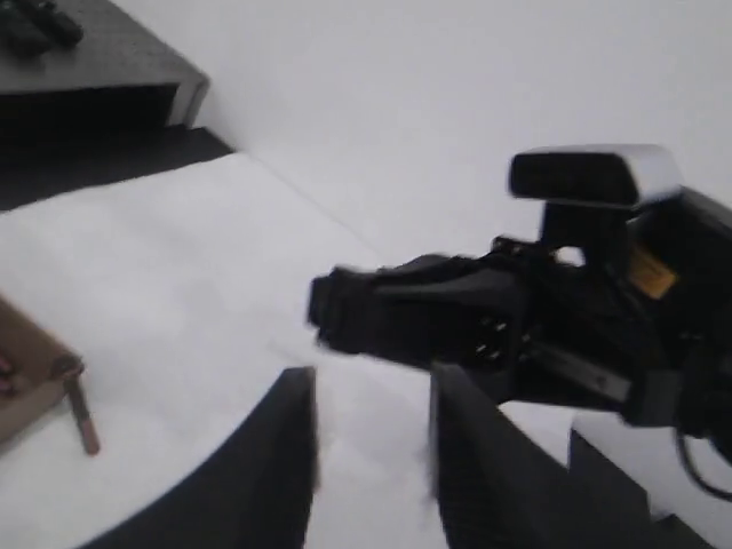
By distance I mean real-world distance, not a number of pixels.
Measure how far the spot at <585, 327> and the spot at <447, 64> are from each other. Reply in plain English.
Around 0.462 m, point to point.

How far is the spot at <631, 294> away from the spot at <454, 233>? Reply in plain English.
~0.443 m

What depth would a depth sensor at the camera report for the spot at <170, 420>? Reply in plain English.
0.432 m.

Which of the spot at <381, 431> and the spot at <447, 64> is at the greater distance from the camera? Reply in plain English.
Looks like the spot at <447, 64>.

